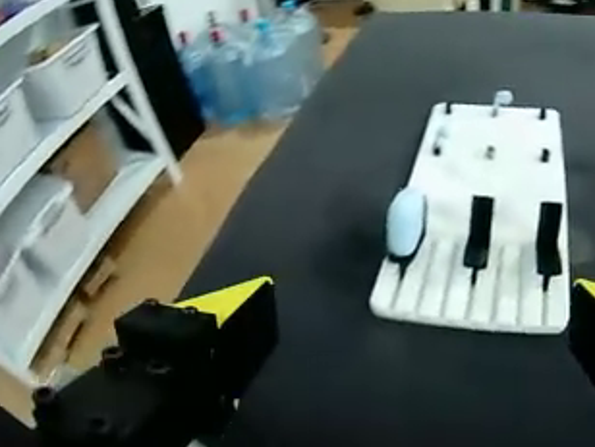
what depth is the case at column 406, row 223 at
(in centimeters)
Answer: 31.0
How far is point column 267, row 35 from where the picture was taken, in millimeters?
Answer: 1724
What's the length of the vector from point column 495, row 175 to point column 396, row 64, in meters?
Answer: 0.303
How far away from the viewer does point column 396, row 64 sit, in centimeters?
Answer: 59.3
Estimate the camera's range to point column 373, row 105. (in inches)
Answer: 20.8
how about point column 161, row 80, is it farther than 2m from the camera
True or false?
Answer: False.
